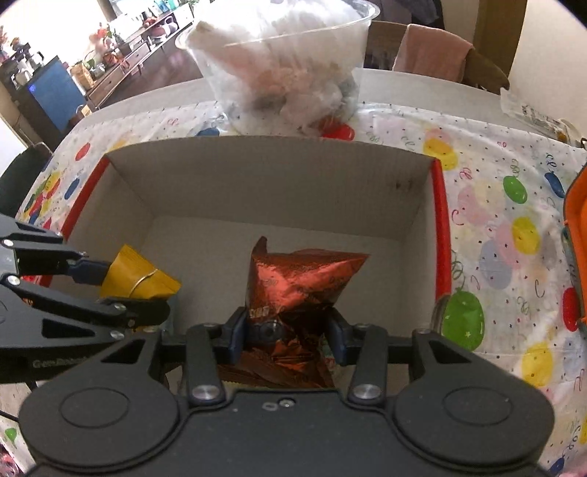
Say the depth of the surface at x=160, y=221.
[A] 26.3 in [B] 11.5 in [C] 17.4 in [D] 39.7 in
B
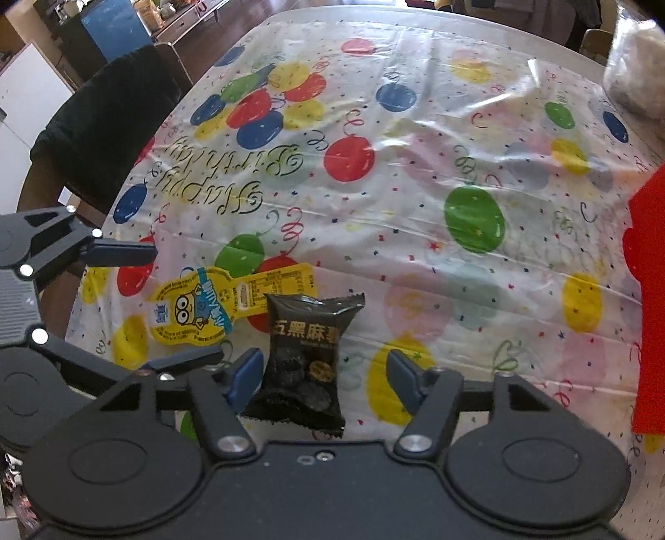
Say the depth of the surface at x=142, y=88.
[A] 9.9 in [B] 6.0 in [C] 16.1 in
C
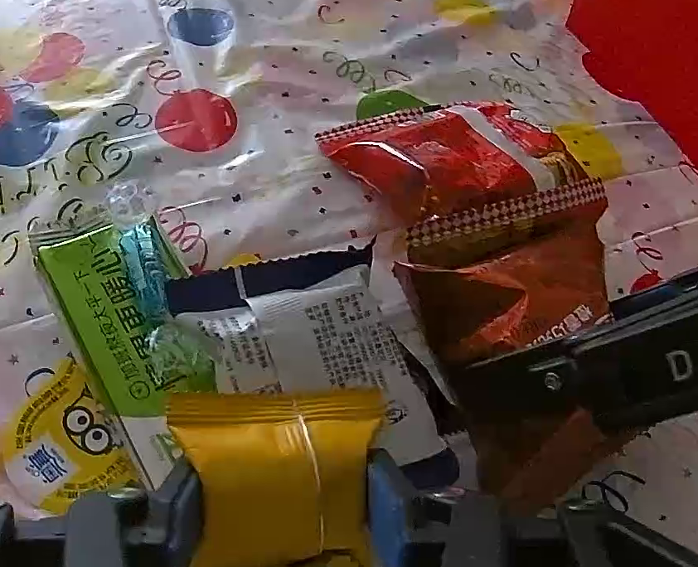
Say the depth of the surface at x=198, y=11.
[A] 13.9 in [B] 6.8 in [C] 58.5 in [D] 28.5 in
A
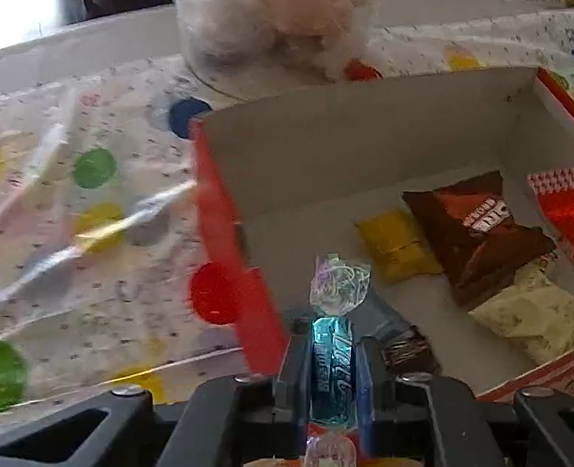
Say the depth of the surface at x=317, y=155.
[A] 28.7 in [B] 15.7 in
B
